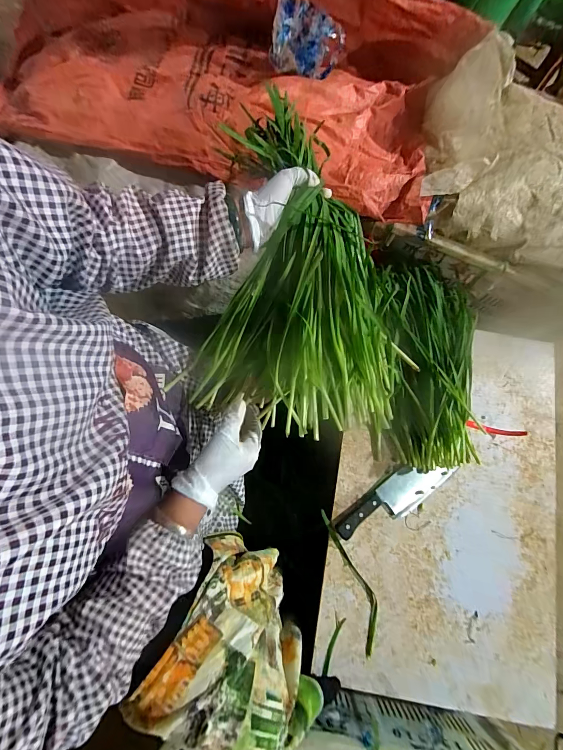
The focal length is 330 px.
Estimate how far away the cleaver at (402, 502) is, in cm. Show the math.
Endpoints: (344, 541), (457, 467)
Actual size ≈ 24.8 cm
Size in pixels = √((457 - 344)² + (541 - 467)²) = 135 px
Depth = focal length · actual size / size in pixels = 330 · 24.8 / 135 = 60.6 cm
